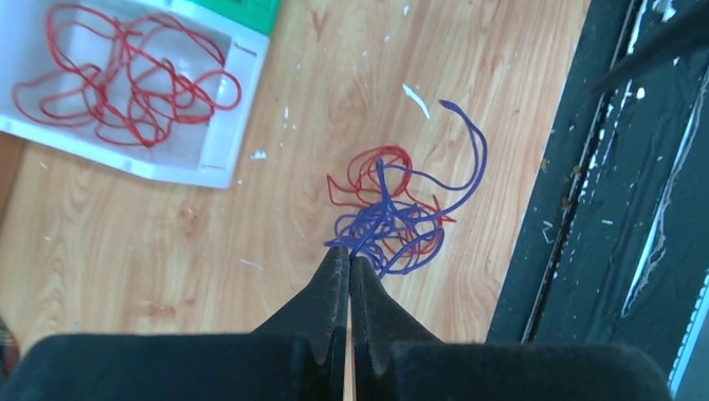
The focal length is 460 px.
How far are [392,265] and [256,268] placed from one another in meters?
0.12

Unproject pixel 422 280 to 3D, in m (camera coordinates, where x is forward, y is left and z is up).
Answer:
(0.389, -0.058, -0.068)

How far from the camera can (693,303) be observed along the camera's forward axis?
1.229ft

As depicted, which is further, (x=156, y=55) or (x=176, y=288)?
(x=176, y=288)

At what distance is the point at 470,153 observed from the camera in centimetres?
37.4

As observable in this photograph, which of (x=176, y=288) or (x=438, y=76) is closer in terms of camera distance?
(x=438, y=76)

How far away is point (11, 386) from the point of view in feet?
0.11

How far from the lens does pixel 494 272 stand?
0.38m

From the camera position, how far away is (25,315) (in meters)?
0.41

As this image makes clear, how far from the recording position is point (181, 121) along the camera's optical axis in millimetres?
369

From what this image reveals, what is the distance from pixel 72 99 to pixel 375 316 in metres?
0.38

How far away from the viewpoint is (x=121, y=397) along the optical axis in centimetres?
3.1

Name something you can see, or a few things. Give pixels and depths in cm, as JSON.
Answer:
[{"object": "white bin", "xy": [107, 157], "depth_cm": 31.0}]

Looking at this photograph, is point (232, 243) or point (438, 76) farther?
point (232, 243)

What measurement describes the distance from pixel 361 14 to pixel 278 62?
3.03 inches

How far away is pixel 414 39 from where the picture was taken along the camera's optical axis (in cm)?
36.6

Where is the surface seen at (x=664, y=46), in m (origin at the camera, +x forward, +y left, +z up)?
(0.138, -0.094, 0.047)

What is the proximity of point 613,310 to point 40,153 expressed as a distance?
0.51 meters
